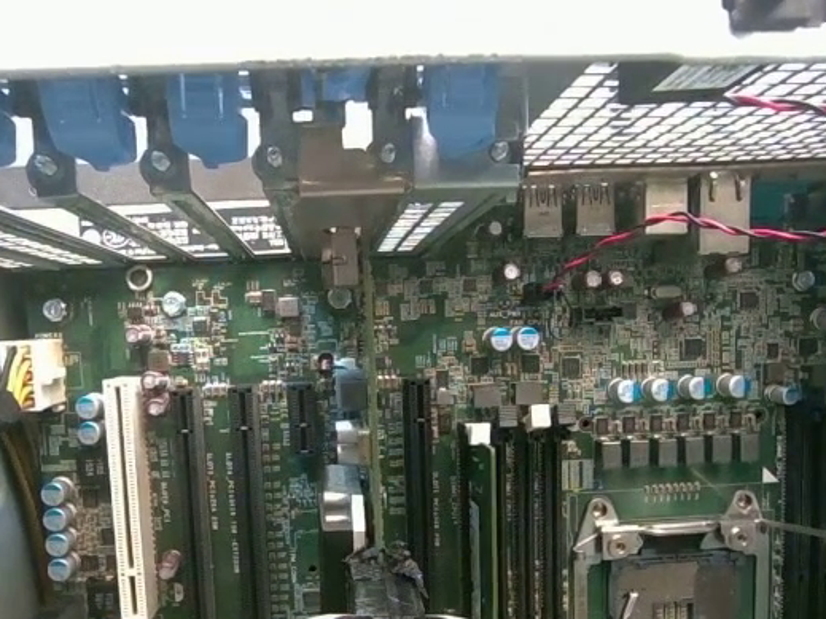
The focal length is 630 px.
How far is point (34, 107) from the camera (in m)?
0.105
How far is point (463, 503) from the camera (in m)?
0.229
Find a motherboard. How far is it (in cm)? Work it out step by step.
Pixel: (546, 454)
Opposite edges: (43, 431), (783, 464)
Size in pixels = √((783 − 43)² + (464 − 431)²) = 741 px
True size ≈ 27.4 cm
Distance from the camera = focal length × true size / size in pixels = 630 × 27.4 / 741 = 23.3 cm
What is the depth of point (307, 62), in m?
0.073
